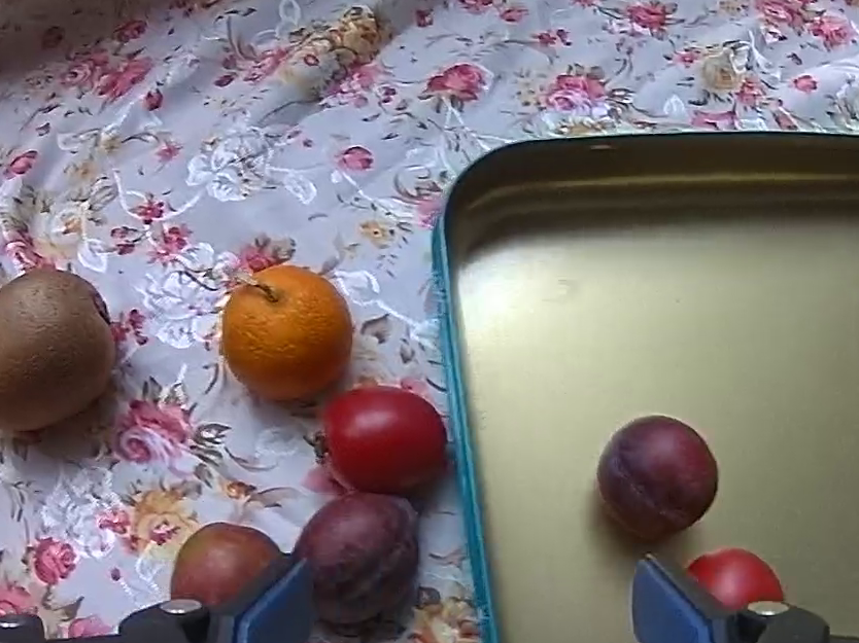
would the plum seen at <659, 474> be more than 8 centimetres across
No.

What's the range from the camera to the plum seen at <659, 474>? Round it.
22 centimetres.

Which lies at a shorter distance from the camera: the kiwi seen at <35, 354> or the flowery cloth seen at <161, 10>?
The kiwi.

